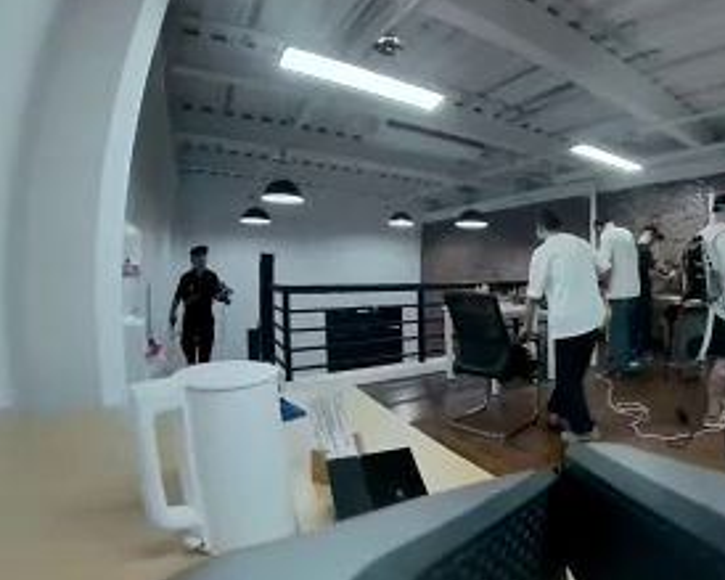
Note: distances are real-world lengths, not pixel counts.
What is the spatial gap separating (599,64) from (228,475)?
10.901 ft

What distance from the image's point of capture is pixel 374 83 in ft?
8.576

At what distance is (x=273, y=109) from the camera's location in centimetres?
476.2

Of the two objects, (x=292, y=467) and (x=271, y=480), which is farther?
(x=292, y=467)

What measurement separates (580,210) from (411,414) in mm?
3588

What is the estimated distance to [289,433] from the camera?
0.920m

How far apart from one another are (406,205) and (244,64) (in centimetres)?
304.7

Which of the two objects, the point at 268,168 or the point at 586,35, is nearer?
the point at 586,35

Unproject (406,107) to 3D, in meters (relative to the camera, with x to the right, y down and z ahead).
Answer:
(0.349, -1.878, 3.990)

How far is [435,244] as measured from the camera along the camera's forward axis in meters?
5.889

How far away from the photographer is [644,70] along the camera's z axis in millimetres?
2579

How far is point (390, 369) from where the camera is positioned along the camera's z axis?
14.252ft

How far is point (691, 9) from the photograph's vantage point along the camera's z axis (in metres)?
1.647

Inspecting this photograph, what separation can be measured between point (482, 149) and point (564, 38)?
2586 millimetres

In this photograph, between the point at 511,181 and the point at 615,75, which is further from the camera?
the point at 511,181

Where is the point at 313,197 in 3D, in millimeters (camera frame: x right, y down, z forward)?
(-674, -1198, 5518)

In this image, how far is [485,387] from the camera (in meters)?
3.598

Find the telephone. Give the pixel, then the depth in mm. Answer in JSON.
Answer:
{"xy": [374, 480], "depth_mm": 523}
